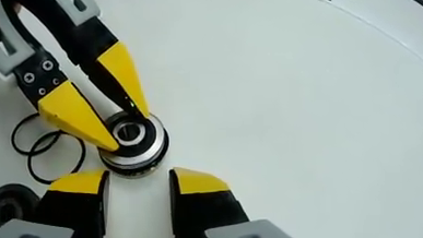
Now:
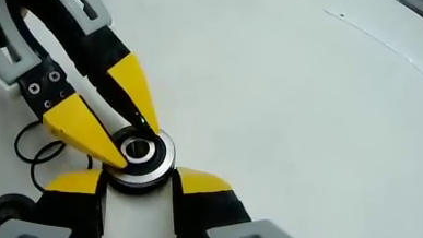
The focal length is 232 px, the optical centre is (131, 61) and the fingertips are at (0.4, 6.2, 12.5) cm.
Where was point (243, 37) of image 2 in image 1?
[230, 24]
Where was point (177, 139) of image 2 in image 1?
[171, 130]
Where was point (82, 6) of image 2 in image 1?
out of view
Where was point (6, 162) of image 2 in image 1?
[3, 155]
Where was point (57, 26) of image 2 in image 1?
[49, 19]
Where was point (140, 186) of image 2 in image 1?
[132, 167]
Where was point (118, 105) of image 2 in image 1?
[109, 91]
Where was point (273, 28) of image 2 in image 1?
[260, 14]
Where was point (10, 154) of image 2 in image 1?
[7, 148]
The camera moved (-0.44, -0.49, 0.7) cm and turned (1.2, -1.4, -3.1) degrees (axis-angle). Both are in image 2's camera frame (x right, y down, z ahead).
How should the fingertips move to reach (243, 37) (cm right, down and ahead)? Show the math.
Same point in image 1: (230, 24)
Lens distortion: too large to triangulate
Depth by eye: about 24.7 cm
Right of the camera: about 13.0 cm
Down from the camera: about -2.8 cm
From the fingertips = (right, down, depth) - fingertips = (13.0, -2.8, 24.7) - (0.4, 6.2, 12.5) = (12.6, -9.0, 12.2) cm
If I closed now, would that point be between the fingertips? no
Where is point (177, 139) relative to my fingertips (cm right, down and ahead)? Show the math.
Same point in image 1: (171, 130)
Lens distortion: small
Without the rotation = (171, 130) rotated by (-1.2, 1.4, 3.1) degrees = (173, 138)
Disparity in x = 173 - 177 = -4 px, too small to triangulate
Depth by eye: about 14.7 cm
Right of the camera: about 3.1 cm
Down from the camera: about 5.2 cm
From the fingertips = (right, down, depth) - fingertips = (3.1, 5.2, 14.7) - (0.4, 6.2, 12.5) = (2.7, -1.0, 2.2) cm
If I closed now, would that point be between the fingertips? no
